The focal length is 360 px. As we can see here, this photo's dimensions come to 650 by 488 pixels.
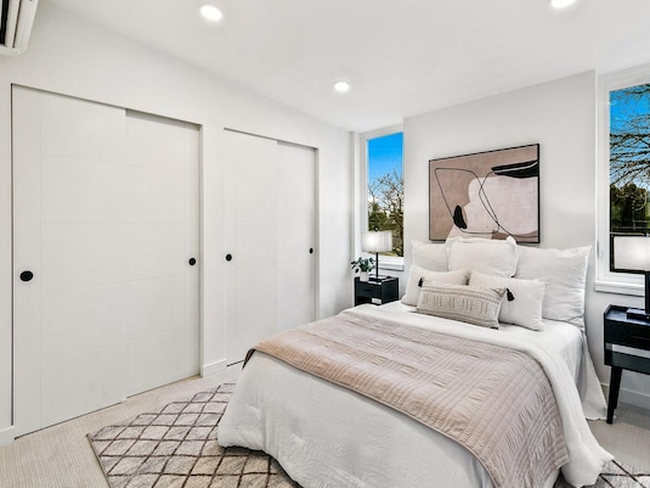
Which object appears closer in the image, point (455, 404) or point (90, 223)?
point (455, 404)

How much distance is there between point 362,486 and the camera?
1.45m

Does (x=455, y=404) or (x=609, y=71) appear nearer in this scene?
(x=455, y=404)

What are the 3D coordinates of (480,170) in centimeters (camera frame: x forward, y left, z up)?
(324, -141, 66)

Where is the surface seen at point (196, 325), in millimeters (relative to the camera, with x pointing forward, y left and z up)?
(3084, 1072, -682)

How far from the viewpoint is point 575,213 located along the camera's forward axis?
276cm

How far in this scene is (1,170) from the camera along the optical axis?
211 cm

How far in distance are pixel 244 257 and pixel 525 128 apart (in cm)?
267

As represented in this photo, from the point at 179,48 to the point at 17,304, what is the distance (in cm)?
196

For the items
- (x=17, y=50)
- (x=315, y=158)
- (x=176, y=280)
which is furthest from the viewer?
(x=315, y=158)

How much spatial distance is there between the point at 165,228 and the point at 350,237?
7.18 feet

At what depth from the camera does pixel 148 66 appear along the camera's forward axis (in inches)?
105

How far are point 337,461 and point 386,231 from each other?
106 inches

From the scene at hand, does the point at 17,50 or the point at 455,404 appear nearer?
the point at 455,404

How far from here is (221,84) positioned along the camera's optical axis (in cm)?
310

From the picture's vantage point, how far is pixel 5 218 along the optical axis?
2136 mm

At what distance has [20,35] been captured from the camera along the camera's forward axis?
6.17ft

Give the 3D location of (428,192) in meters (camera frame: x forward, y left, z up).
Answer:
(3.66, -1.05, 0.52)

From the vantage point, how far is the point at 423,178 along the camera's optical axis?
12.2 ft

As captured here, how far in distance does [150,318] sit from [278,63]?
2167 mm

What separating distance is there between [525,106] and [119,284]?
3.47m

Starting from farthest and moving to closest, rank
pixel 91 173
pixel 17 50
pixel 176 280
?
1. pixel 176 280
2. pixel 91 173
3. pixel 17 50

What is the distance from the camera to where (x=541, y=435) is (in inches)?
59.1
